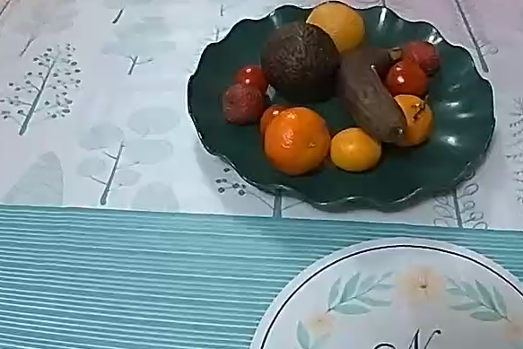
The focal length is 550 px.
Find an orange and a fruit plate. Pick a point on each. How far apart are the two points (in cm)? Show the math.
Orange: at (297, 136), depth: about 36.3 cm
Fruit plate: at (406, 177), depth: about 38.6 cm
Difference across the image: about 8.2 cm
Depth difference = 38.6 - 36.3 = 2.3 cm
Total distance = sqrt(difference across the image^2 + depth difference^2) = sqrt(8.2^2 + 2.3^2) = 8.5 cm
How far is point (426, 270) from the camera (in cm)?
35.3
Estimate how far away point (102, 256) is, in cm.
36.1
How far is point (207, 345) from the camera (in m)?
0.325
